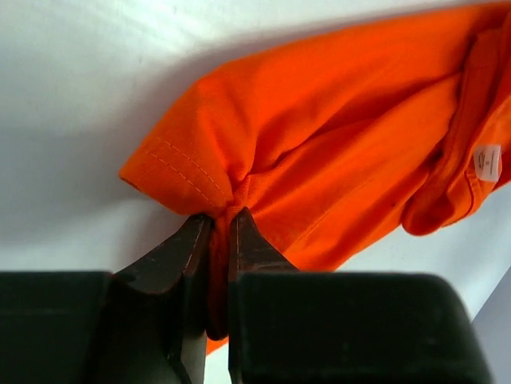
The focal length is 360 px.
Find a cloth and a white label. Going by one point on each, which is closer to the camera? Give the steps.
Cloth: at (345, 133), depth ≈ 18.8 cm
White label: at (487, 156), depth ≈ 25.2 cm
Depths: 18.8 < 25.2
Answer: cloth
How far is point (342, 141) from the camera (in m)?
0.187
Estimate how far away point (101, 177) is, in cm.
13.8
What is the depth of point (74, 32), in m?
0.111
